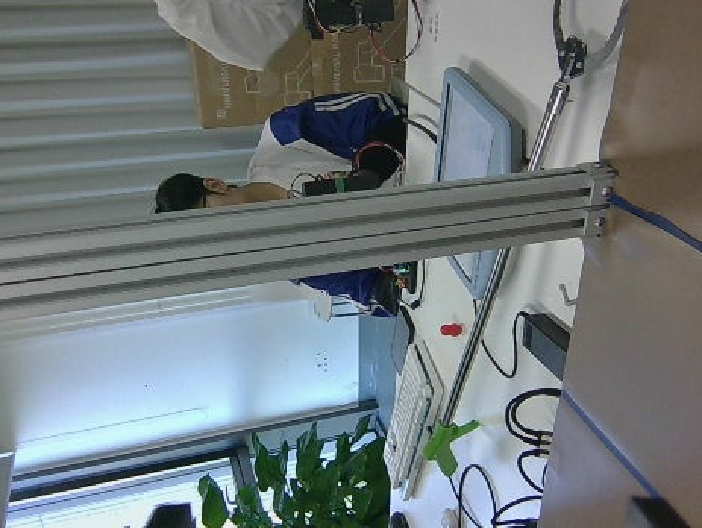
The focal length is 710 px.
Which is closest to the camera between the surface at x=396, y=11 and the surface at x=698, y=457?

The surface at x=698, y=457.

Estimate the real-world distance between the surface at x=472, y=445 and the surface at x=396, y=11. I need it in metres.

0.79 metres.

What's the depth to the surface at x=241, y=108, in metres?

2.99 metres.

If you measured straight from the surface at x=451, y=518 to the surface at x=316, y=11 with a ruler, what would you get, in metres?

0.97 metres.

